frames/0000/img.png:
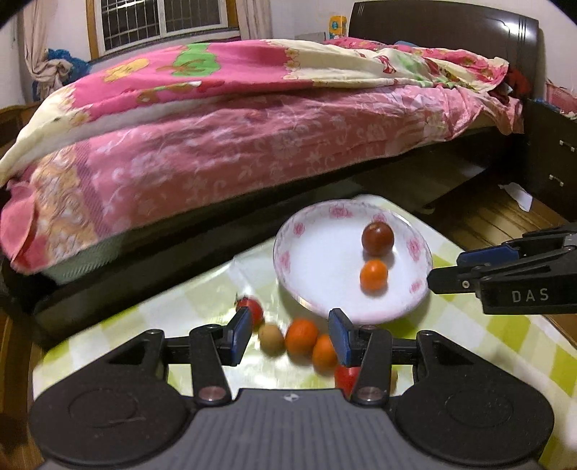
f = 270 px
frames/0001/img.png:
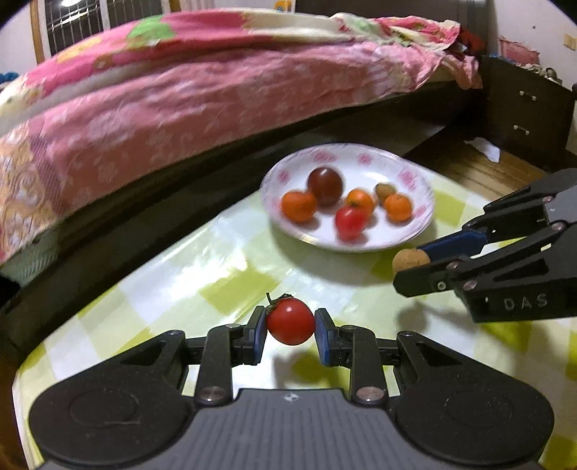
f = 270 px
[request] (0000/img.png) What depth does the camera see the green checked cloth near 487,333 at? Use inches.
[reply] The green checked cloth near 487,333 sits about 9.2 in away.
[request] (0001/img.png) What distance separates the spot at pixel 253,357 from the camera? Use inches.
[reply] Its depth is about 4.1 in.
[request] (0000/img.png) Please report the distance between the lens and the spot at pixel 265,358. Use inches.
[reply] Around 9.5 in.
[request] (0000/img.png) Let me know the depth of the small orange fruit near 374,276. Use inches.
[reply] The small orange fruit near 374,276 sits about 11.0 in away.
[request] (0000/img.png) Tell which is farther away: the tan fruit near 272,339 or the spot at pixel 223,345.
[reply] the tan fruit near 272,339
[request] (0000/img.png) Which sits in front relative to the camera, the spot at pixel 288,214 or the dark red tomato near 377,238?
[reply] The dark red tomato near 377,238, I think.
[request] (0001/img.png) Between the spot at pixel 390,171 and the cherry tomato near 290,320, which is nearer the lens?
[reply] The cherry tomato near 290,320 is in front.
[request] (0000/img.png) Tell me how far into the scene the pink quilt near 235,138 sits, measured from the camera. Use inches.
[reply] It's 11.1 in away.
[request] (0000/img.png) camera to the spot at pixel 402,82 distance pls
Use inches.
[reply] Its depth is about 17.1 in.
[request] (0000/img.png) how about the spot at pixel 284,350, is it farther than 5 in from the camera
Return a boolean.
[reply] true
